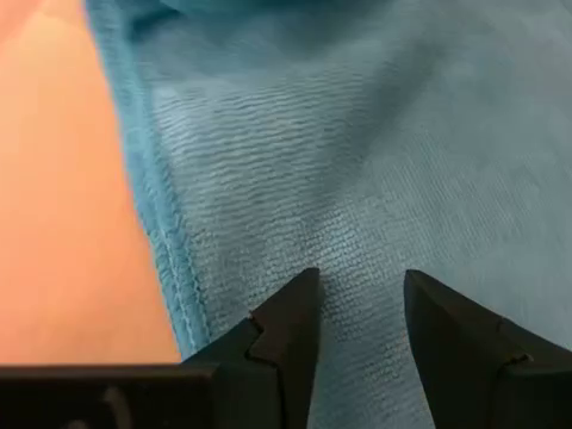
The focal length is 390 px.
Fingertips: closer than 0.1 m to the cloth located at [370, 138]?

Yes.

